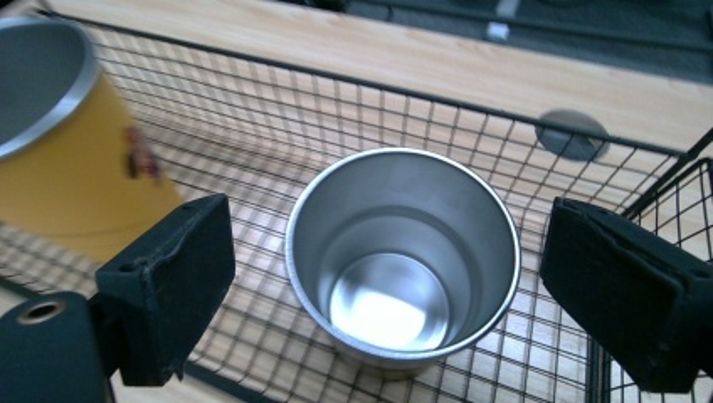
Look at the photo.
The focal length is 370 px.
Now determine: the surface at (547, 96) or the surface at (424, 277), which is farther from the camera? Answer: The surface at (547, 96).
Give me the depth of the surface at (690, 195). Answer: 0.227 m.
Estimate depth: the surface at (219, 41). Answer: 0.332 m.
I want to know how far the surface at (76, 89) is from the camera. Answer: 0.131 m.
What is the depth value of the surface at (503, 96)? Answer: 0.278 m.
